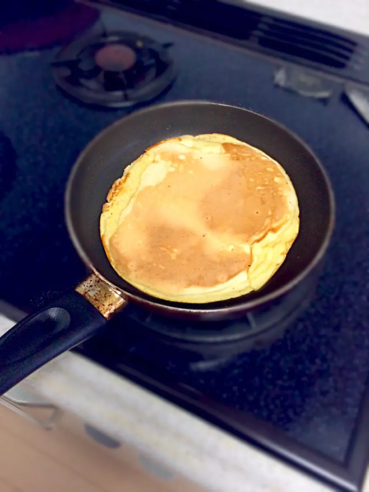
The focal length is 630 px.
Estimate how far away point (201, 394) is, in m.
0.533
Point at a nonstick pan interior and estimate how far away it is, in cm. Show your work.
Pixel: (195, 123)
Edge pixels: (71, 174), (333, 203)
Apparent size = sqrt((333 - 71)^2 + (203 - 174)^2) = 264 px
Actual size: about 27.1 cm
Distance from the camera = focal length * actual size / apparent size = 630 * 27.1 / 264 = 64.7 cm
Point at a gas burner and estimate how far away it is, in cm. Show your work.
Pixel: (230, 330)
Edge pixels: (159, 339), (306, 307)
Apparent size = sqrt((306 - 159)^2 + (339 - 307)^2) = 150 px
Actual size: about 13.7 cm
Distance from the camera = focal length * actual size / apparent size = 630 * 13.7 / 150 = 57.5 cm
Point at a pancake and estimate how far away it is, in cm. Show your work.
Pixel: (200, 219)
Edge pixels: (101, 237), (298, 203)
Apparent size = sqrt((298 - 101)^2 + (237 - 203)^2) = 200 px
Actual size: about 19.1 cm
Distance from the camera = focal length * actual size / apparent size = 630 * 19.1 / 200 = 60.2 cm
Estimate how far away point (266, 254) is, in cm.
58.7
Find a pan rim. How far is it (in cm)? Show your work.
Pixel: (200, 306)
Edge pixels: (66, 193), (326, 251)
Apparent size = sqrt((326 - 66)^2 + (251 - 193)^2) = 266 px
Actual size: about 23.4 cm
Distance from the camera = focal length * actual size / apparent size = 630 * 23.4 / 266 = 55.4 cm
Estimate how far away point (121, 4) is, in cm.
83.9
